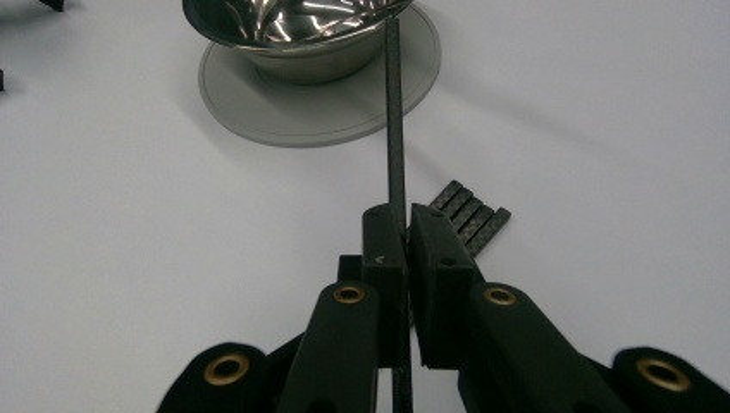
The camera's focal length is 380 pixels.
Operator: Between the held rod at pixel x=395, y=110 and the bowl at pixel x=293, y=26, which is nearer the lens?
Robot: held rod
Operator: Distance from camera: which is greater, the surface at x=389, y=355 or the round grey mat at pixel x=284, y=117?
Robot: round grey mat at pixel x=284, y=117
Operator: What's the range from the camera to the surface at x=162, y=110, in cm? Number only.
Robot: 23.6
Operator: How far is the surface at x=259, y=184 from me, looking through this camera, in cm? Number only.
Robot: 19.9
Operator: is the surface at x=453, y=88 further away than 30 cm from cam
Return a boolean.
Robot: false
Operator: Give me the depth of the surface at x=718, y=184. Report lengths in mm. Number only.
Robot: 178
